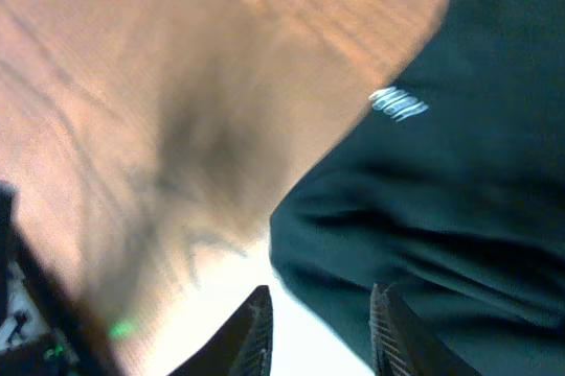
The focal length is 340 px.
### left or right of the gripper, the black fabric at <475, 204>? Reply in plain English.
The lateral correction needed for the black fabric at <475, 204> is to the right.

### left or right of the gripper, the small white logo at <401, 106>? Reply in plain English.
The lateral correction needed for the small white logo at <401, 106> is to the right.

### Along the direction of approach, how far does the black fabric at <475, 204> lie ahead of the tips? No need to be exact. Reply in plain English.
The approach-axis offset between the TCP and the black fabric at <475, 204> is 12 cm.

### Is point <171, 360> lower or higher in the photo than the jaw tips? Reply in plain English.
In the photo, point <171, 360> appears lower than the jaw tips.

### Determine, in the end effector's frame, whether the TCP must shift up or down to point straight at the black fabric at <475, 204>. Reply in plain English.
In the gripper's frame, the vertical direction toward the black fabric at <475, 204> is down.

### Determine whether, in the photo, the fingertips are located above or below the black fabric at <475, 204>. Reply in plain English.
The fingertips appear below the black fabric at <475, 204> in the photo.

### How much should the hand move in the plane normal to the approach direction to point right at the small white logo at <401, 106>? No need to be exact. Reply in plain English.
In the gripper's frame, pointing the fingers straight at the small white logo at <401, 106> calls for a shift of 6 cm right and 2 cm up.

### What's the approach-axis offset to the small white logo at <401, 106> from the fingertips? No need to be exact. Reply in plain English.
The along-axis distance from the fingertips to the small white logo at <401, 106> works out to 18 cm.

